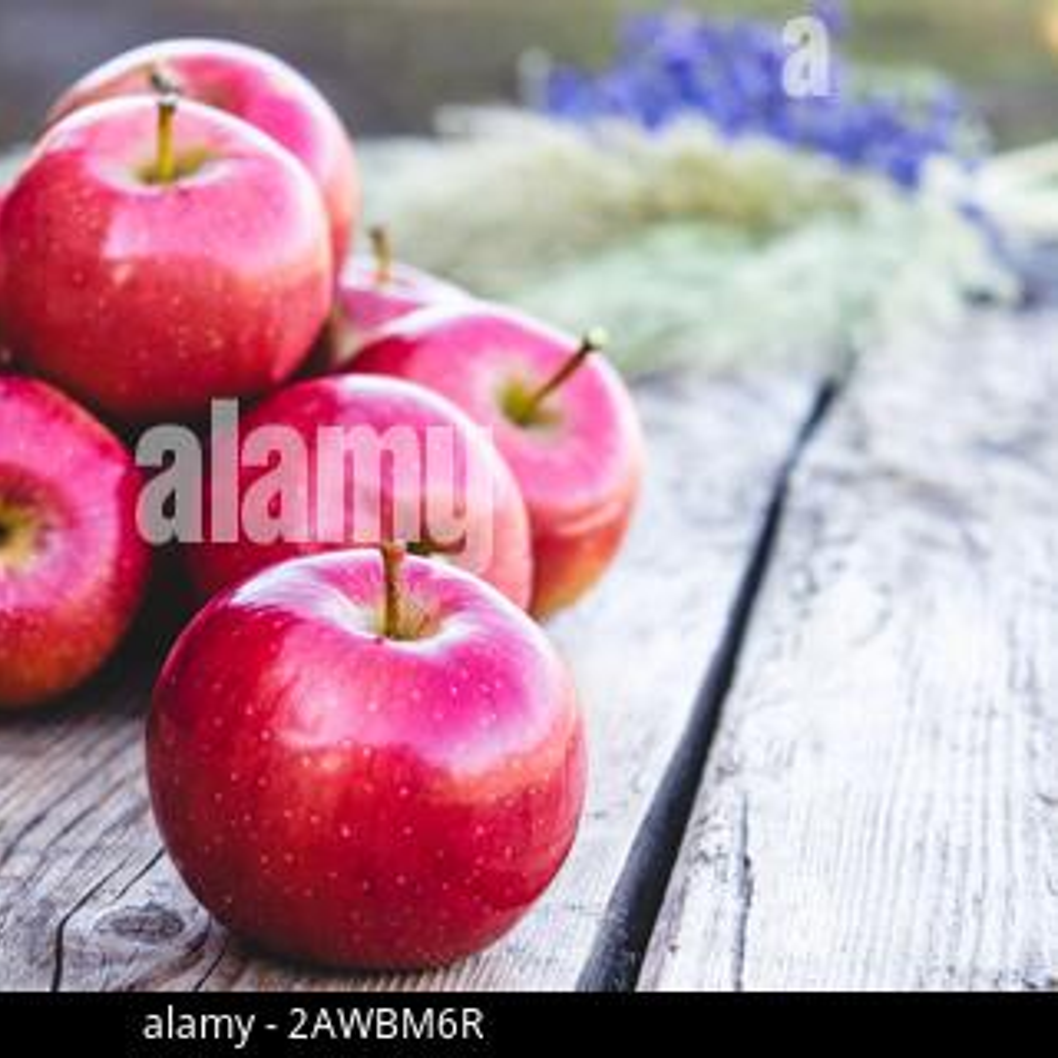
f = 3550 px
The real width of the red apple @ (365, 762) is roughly 7 cm.
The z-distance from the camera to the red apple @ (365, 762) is 58 cm.
